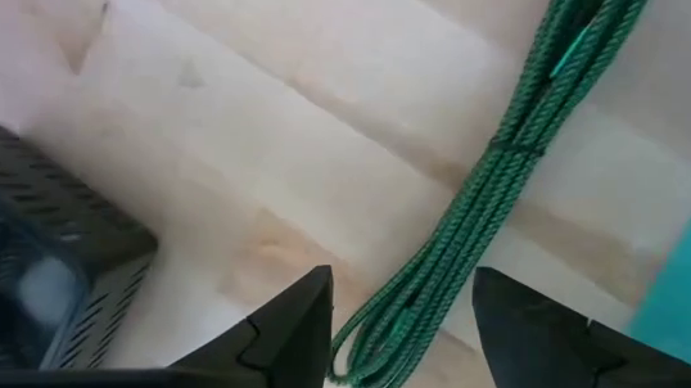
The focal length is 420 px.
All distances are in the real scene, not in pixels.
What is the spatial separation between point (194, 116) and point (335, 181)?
0.062 meters

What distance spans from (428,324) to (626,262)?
0.069 m

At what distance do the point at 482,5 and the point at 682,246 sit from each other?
0.332 ft

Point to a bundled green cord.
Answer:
(504,170)

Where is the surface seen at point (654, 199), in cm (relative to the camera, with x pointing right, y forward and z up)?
(9.9, 12.8, -0.2)

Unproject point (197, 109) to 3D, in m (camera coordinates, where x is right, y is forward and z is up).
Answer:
(-0.057, 0.165, 0.032)

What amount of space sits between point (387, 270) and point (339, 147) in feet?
0.160

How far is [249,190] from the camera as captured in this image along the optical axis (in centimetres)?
16.4

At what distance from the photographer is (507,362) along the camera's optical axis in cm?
8.3

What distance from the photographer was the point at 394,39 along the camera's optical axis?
14.3cm

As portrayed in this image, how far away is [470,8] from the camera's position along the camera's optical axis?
0.136 m

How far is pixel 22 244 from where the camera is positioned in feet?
0.635

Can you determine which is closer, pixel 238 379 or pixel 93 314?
pixel 238 379

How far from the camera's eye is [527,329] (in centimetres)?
7.5

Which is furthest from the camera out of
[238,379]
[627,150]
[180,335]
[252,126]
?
[180,335]

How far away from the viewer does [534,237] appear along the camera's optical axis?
13.9 cm

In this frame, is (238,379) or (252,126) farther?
(252,126)

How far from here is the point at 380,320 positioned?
5.63 inches
